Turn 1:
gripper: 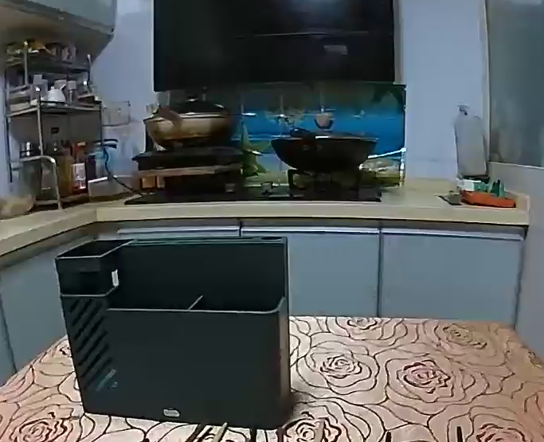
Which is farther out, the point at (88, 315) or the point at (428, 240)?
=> the point at (428, 240)
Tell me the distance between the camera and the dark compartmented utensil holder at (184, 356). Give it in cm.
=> 41.6 cm
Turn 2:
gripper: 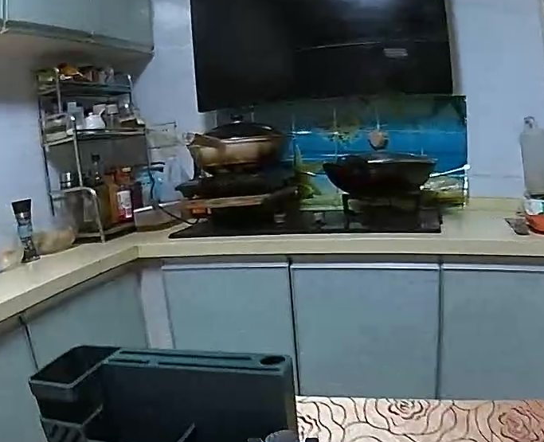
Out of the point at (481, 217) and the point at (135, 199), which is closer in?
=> the point at (481, 217)
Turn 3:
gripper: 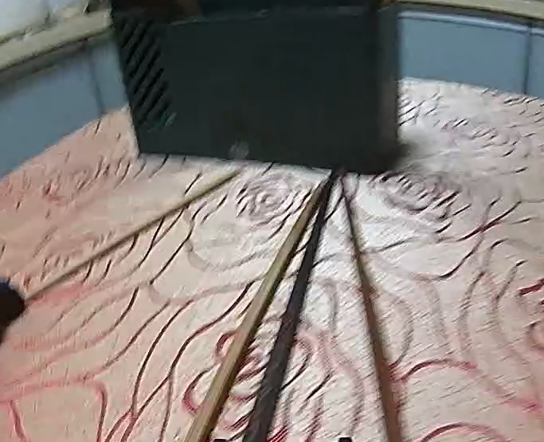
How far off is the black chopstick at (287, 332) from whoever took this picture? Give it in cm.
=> 19.9 cm
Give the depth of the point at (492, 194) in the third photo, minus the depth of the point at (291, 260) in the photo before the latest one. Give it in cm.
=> -90.3 cm
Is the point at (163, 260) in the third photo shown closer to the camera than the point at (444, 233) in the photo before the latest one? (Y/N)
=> Y
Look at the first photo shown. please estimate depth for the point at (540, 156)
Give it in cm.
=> 110.3 cm
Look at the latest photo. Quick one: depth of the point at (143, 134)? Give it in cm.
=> 39.9 cm
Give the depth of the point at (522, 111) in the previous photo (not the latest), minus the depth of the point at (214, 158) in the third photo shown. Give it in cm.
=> 107.6 cm
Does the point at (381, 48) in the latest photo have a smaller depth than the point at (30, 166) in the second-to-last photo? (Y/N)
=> Y
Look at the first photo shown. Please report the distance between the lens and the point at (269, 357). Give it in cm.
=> 40.3 cm
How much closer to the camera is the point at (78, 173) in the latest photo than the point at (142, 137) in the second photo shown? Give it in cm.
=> 146.2 cm
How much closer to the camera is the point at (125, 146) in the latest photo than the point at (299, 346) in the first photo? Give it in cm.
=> 16.0 cm
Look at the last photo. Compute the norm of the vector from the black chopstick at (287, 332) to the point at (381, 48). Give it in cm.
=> 19.0 cm
